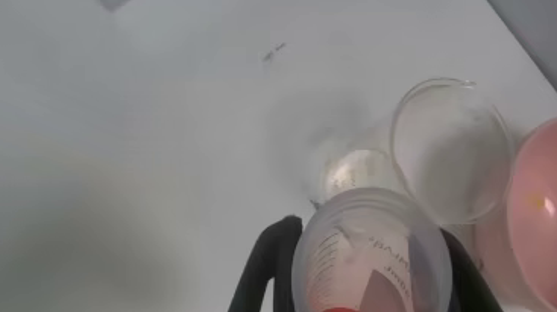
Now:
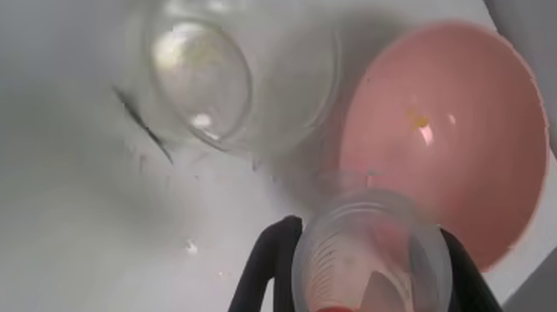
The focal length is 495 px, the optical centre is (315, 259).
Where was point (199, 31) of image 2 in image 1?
[367, 154]
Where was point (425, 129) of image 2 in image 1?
[549, 205]
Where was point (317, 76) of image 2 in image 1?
[455, 175]
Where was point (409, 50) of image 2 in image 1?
[536, 143]
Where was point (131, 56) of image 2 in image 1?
[322, 176]
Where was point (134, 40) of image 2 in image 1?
[323, 163]
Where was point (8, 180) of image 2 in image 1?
hidden
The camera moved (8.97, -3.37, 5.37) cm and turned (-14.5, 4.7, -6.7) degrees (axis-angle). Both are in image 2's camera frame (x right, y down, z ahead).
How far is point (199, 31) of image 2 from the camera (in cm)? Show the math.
Match in image 1: (367, 154)
Lens distortion: small
With the camera's turn undone = (367, 154) rotated by (14.5, -4.7, 6.7) degrees = (350, 19)
Parallax in x = 350 - 199 = 151 px
Pixels from centre = 350 - 315 = 35 px
Depth = (focal length * move right - pixels from centre * move ahead) / parallax = (495 * 8.97 - 35 * 5.37) / 151 = (4440.15 - 187.95) / 151 = 4252.2 / 151 = 28.2 cm
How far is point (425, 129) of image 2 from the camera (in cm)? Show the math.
Match in image 1: (549, 205)
Lens distortion: small
With the camera's turn undone = (549, 205) rotated by (14.5, -4.7, 6.7) degrees = (524, 103)
Parallax in x = 524 - 425 = 99 px
Pixels from centre = 524 - 315 = 209 px
Depth = (focal length * move right - pixels from centre * move ahead) / parallax = (495 * 8.97 - 209 * 5.37) / 99 = (4440.15 - 1122.33) / 99 = 3317.82 / 99 = 33.5 cm
